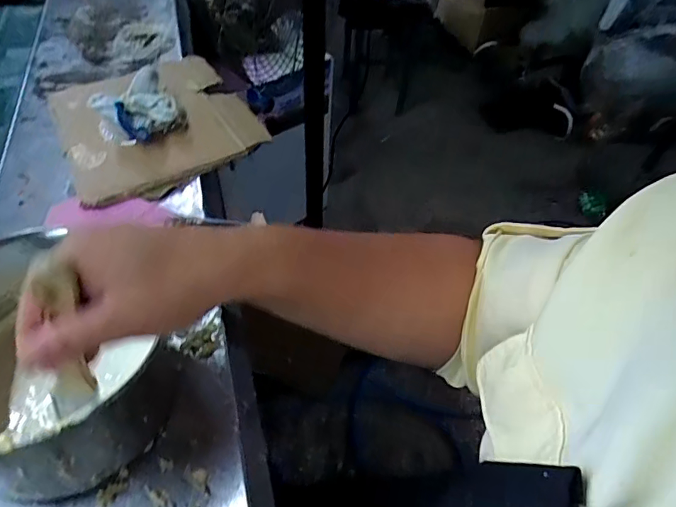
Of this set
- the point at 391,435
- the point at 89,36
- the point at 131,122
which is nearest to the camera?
the point at 131,122

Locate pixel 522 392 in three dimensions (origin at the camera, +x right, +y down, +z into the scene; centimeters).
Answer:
(9.3, 7.0, 23.9)

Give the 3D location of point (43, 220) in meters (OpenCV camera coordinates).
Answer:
(-0.327, -0.037, 0.528)

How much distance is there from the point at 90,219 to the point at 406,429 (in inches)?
36.79

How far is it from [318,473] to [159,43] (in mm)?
987

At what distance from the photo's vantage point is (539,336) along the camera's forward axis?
234 mm

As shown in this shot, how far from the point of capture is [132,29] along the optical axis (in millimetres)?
881

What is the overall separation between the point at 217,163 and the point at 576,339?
47.4 cm

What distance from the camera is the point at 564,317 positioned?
0.220m

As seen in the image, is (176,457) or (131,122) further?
(131,122)

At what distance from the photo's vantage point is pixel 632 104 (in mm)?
1842

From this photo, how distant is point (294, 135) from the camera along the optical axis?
1052mm

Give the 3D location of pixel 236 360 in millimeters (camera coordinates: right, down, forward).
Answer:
(-91, 97, 429)

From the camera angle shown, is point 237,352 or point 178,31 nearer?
point 237,352

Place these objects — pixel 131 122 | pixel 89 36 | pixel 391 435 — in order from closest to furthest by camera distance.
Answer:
pixel 131 122
pixel 89 36
pixel 391 435

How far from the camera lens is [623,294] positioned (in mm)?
202

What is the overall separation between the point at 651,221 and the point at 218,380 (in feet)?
1.079

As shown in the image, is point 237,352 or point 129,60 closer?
point 237,352

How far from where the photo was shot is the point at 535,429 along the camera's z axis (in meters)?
0.229

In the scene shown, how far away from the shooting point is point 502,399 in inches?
9.88

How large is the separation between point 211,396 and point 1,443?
0.518ft

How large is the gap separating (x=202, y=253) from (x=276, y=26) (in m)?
1.016

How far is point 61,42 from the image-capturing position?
827 mm
